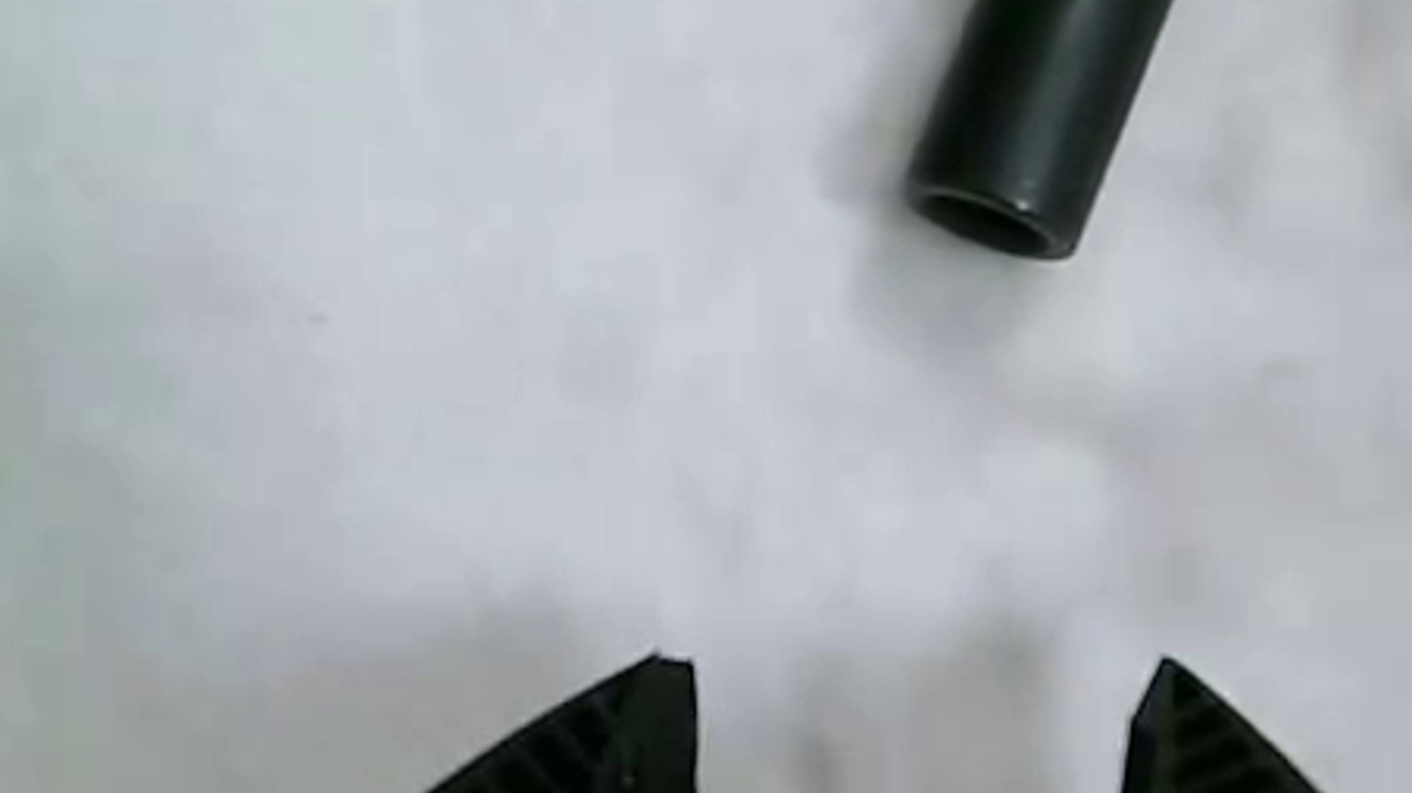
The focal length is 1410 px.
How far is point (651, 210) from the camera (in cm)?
15.2
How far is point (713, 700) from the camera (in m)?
0.145
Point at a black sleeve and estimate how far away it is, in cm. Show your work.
Pixel: (1057, 54)
Opposite edges: (970, 16), (1138, 82)
Size in the image = √((1138 − 970)² + (82 − 16)²) = 180 px
Real size ≈ 1.7 cm
Depth = focal length × real size / size in the image = 1410 × 1.7 / 180 = 13.3 cm
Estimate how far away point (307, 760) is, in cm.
15.1
